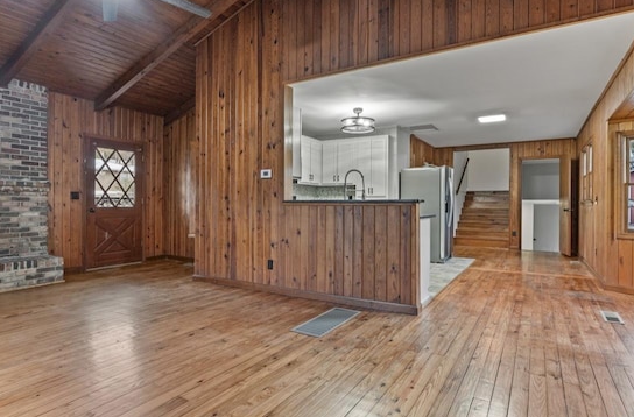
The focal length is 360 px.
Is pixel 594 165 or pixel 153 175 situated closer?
pixel 594 165

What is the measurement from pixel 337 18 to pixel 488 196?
28.2 feet

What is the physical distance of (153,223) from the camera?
6.57m

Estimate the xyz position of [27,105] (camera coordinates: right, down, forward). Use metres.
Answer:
(-4.02, -1.43, 4.84)

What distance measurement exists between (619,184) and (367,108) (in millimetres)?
3231

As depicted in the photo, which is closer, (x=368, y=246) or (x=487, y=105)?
(x=368, y=246)

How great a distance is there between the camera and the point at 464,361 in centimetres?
241

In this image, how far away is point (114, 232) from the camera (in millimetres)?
5940

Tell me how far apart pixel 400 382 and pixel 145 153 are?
596 centimetres

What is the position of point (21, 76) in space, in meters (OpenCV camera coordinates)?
(-3.98, -1.78, 4.69)

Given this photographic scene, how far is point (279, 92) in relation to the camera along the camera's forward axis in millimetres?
4169

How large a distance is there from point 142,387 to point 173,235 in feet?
16.4

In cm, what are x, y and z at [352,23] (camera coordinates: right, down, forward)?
(36, -191, 369)

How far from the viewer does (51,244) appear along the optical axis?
5228 millimetres

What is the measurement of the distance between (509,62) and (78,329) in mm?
4659

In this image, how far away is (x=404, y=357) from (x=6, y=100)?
577 centimetres

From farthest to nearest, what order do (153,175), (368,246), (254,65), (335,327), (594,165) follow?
(153,175) > (594,165) > (254,65) > (368,246) > (335,327)

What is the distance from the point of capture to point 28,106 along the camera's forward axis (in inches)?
191

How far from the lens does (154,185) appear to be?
6.57m

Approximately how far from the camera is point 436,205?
639 cm

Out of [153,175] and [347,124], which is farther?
[153,175]

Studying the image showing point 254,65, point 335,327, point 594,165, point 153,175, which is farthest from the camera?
point 153,175

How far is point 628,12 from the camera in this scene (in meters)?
2.65
